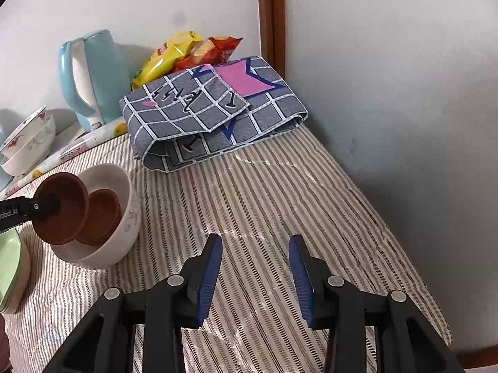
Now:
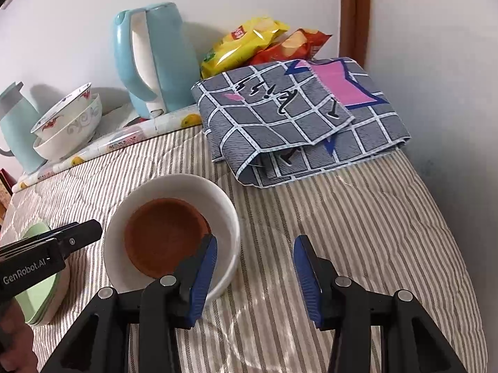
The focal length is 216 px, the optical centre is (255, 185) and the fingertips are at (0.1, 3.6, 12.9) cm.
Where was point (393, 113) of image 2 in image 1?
[290, 94]
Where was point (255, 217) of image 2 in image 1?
[161, 195]
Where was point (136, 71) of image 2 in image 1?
[76, 91]
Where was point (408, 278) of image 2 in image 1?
[305, 235]
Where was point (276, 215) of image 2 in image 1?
[177, 192]
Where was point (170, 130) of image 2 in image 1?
[106, 139]
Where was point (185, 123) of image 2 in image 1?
[117, 131]
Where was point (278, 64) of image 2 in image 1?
[186, 71]
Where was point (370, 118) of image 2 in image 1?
[266, 102]
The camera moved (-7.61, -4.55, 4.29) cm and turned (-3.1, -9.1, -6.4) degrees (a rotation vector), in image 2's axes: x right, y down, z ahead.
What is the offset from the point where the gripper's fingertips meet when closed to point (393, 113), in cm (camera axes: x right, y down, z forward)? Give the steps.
Same point in image 1: (290, 94)
Lens distortion: too large to triangulate
Estimated depth ≈ 24.5 cm
Right of the camera ≈ 19.3 cm
Down from the camera ≈ -10.1 cm
From the fingertips = (right, down, depth) − fingertips = (19.3, -10.1, 24.5) − (0.1, 3.6, 12.9) = (19.2, -13.7, 11.6) cm
Between the fingers? no
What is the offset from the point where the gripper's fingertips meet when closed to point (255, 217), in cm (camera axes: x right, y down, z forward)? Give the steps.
Same point in image 1: (161, 195)
Lens distortion: too large to triangulate
Estimated depth ≈ 22.6 cm
Right of the camera = (x − centre x) × depth / focal length = (255 − 255) × 22.6 / 216 = 0.0 cm
Down from the camera = (y − centre y) × depth / focal length = (217 − 185) × 22.6 / 216 = 3.3 cm
From the fingertips = (right, down, depth) − fingertips = (0.0, 3.3, 22.6) − (0.1, 3.6, 12.9) = (-0.1, -0.3, 9.7) cm
Between the fingers? no
